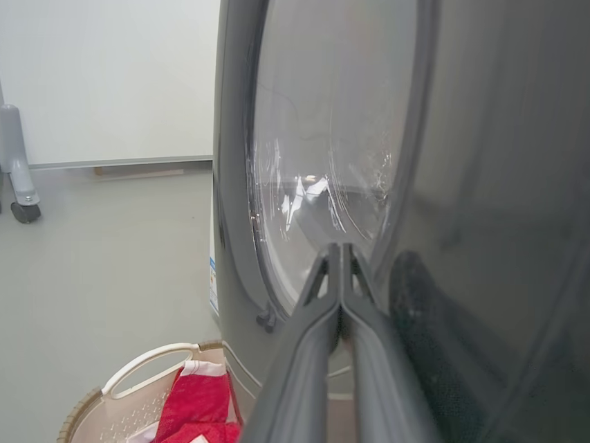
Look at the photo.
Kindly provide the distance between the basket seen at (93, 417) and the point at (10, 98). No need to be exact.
87 centimeters
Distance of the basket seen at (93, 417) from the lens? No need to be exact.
34 centimeters
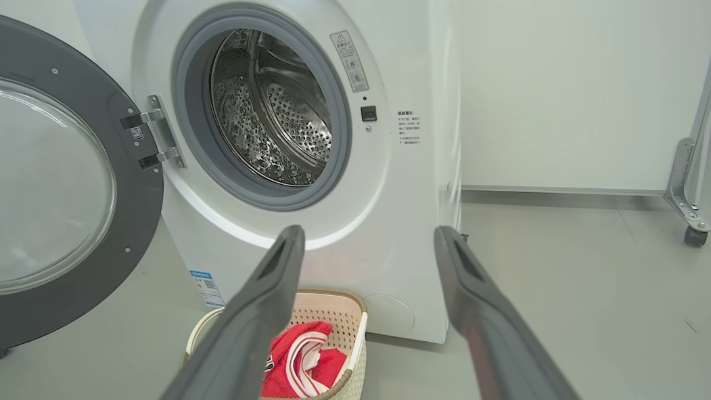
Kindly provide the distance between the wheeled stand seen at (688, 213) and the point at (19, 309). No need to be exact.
137 centimeters
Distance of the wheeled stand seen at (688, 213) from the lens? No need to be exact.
80 centimeters
